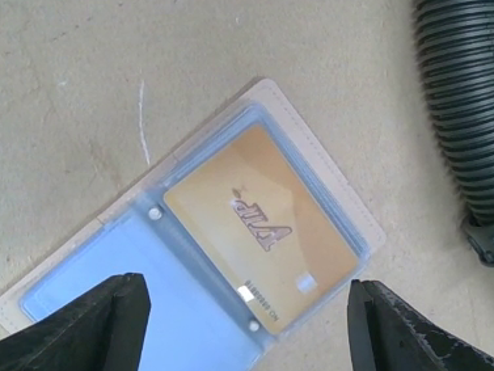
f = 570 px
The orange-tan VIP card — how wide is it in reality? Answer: Around 0.055 m
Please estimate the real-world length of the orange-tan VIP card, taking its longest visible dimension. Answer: Around 0.086 m
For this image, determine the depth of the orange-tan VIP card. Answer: Around 0.257 m
